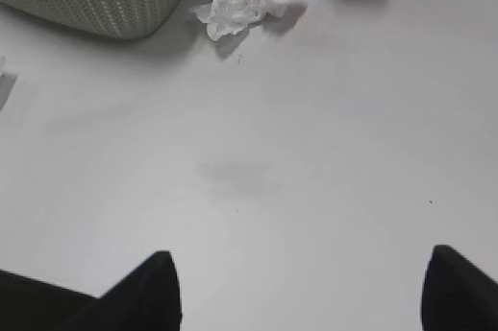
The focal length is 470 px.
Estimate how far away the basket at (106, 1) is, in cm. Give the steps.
Physical span ≈ 12.9 cm
Edges: (12, 8), (174, 8)
Span in the image = 174 - 12 = 162 px
Depth = focal length * physical span / span in the image = 470 * 12.9 / 162 = 37.4 cm
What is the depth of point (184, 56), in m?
0.40
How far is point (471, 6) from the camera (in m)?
0.45
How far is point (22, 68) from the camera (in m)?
0.39
